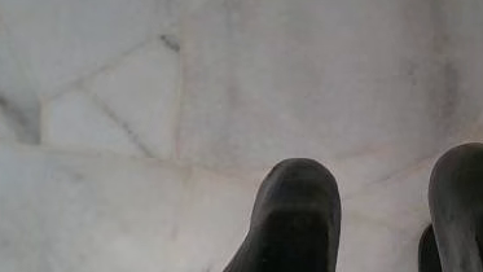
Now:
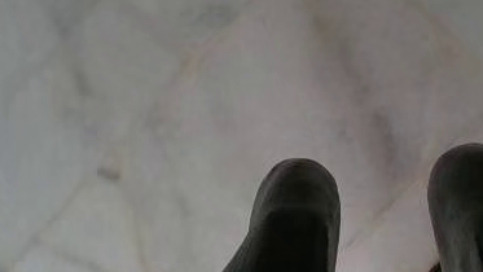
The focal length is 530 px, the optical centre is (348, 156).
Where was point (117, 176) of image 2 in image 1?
[178, 47]
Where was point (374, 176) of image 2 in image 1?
[428, 123]
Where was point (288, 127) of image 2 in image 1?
[359, 51]
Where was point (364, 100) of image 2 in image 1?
[441, 48]
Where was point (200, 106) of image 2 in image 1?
[280, 5]
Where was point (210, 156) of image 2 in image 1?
[275, 55]
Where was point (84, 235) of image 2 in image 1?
[128, 93]
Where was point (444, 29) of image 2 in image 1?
out of view
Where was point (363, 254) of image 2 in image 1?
[392, 193]
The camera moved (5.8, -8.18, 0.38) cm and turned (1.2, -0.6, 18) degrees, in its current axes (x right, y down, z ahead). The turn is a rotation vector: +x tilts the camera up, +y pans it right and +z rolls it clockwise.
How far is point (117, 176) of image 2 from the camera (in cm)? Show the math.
Match in image 1: (178, 47)
Lens distortion: small
Corrected for the turn = (178, 47) rotated by (-1.2, 0.6, -18) degrees = (161, 115)
Disparity in y = 115 - 176 = -61 px
Pixels from centre = 115 - 156 = -41 px
Depth = (focal length · move down - pixels from centre · move ahead) / disparity = (530 · (-8.18) - (-41) · 0.38) / (-61) = (-4335.4 - (-15.58)) / (-61) = -4319.82 / (-61) = 70.8 cm
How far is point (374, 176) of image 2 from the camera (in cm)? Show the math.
Match in image 1: (428, 123)
Lens distortion: small
Corrected for the turn = (428, 123) rotated by (-1.2, 0.6, -18) degrees = (421, 110)
Disparity in y = 110 - 176 = -66 px
Pixels from centre = 110 - 156 = -46 px
Depth = (focal length · move down - pixels from centre · move ahead) / disparity = (530 · (-8.18) - (-46) · 0.38) / (-66) = (-4335.4 - (-17.48)) / (-66) = -4317.92 / (-66) = 65.4 cm
